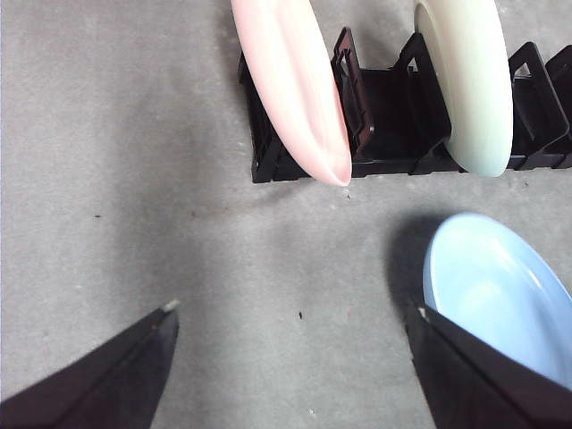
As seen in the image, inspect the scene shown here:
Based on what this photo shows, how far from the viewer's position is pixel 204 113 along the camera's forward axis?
379 millimetres

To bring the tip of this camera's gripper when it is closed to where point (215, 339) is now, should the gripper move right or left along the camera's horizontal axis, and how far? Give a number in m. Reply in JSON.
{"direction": "left", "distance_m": 0.061}

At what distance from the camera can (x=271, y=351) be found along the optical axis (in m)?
0.32

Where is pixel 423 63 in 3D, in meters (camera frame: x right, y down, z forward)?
(0.118, -0.139, 0.371)

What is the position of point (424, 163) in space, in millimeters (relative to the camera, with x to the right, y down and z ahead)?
(129, -51, 398)

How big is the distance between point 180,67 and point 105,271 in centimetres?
20.3

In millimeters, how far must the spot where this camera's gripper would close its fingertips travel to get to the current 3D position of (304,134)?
153

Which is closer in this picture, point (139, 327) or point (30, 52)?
point (139, 327)

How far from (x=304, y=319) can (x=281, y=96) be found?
7.26 inches

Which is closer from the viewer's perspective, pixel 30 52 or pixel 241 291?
pixel 241 291

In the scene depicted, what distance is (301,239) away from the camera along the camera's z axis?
36.0cm

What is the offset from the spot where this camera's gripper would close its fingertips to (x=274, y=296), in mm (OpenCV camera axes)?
(-16, 38, 214)

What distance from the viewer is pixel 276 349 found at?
32.4 cm

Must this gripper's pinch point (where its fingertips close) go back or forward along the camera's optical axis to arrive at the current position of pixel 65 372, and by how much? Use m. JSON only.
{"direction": "back", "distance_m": 0.039}

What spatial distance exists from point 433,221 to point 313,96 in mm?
184

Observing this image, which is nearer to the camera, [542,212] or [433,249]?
[433,249]

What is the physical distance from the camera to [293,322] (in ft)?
1.10

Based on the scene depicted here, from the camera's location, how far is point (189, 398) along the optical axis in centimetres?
29.7

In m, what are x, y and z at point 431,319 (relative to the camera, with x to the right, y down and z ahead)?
(0.035, 0.027, 0.104)

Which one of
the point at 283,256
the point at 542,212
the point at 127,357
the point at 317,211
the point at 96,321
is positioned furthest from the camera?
the point at 542,212

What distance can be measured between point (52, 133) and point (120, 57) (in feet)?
0.32

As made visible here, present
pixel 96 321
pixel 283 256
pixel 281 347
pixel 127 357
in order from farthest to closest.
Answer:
pixel 283 256 > pixel 281 347 > pixel 96 321 > pixel 127 357

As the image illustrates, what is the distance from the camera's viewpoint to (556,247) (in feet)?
1.42

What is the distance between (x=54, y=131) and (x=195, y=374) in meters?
0.23

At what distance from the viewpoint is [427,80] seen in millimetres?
367

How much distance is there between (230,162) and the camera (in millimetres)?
368

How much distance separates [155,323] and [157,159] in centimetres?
27.0
